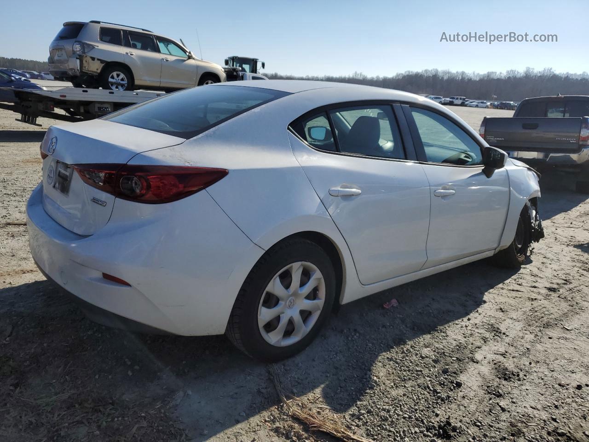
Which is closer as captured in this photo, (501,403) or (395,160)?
(501,403)

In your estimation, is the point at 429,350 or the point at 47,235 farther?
the point at 429,350

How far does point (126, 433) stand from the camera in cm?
215

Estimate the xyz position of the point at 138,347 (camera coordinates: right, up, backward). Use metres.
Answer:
(-0.95, -0.77, -2.83)

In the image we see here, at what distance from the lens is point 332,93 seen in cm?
307

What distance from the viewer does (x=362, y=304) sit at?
3.70m

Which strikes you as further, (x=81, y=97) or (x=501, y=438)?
(x=81, y=97)

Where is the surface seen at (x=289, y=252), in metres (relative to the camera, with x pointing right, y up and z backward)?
(-0.03, -0.17, -2.55)

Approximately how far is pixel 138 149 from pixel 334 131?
1233 mm

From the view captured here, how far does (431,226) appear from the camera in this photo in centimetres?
337

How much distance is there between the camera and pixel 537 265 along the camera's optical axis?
4.86 meters

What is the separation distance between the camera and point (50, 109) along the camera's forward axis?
34.6 feet

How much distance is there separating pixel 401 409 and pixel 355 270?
0.86m

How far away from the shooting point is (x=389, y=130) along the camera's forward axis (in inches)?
130

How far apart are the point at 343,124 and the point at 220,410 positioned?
6.09 feet

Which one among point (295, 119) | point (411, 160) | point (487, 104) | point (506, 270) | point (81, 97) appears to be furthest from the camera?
point (487, 104)

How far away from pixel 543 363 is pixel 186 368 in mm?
2257

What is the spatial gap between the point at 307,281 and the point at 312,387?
1.97ft

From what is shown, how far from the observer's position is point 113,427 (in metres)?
2.18

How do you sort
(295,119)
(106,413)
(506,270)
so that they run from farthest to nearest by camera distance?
(506,270), (295,119), (106,413)

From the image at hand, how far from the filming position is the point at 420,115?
3568 mm

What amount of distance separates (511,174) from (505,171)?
0.42 ft

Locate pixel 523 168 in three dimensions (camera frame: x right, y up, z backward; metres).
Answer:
(2.24, 0.52, -4.55)
